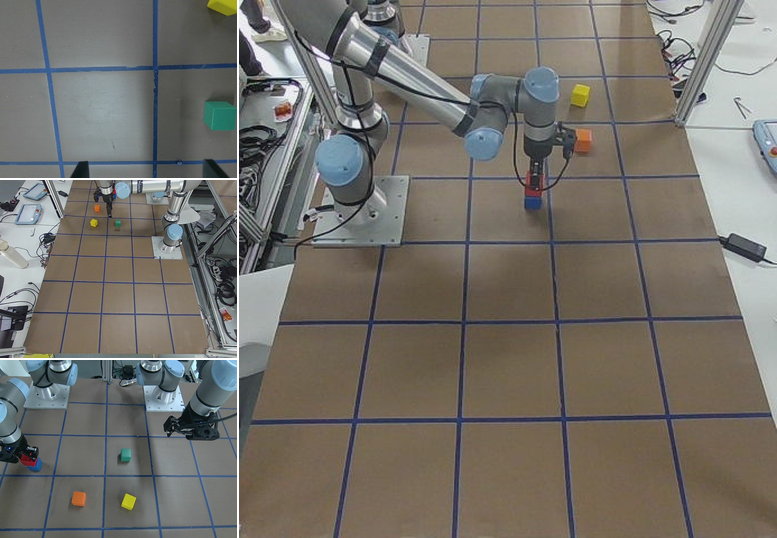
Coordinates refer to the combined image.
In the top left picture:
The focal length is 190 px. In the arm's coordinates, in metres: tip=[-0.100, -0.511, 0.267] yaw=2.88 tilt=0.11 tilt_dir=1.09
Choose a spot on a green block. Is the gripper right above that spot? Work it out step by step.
Green block: at (219, 115)
Spot straight below the gripper: (138, 96)
Offset right in the image ≈ 0.164 m
Offset up in the image ≈ -0.030 m
Image right, in the arm's axes = (cos(yaw), sin(yaw)) = (cos(2.88), sin(2.88)) = (-0.966, 0.259)
Image up, in the arm's axes = (-sin(yaw), cos(yaw)) = (-0.259, -0.966)
Move = offset right × image right + offset up × image up = 0.164 × (-0.966, 0.259) + (-0.030) × (-0.259, -0.966) = (-0.151, 0.071) m
Goal = tip + move = (-0.100, -0.511) + (-0.151, 0.071) = (-0.251, -0.440) m
Distance to move = √((-0.151)² + 0.071²) = 0.167 m
Lined up (within 0.02 m)? 0.167 ≥ 0.02, so no
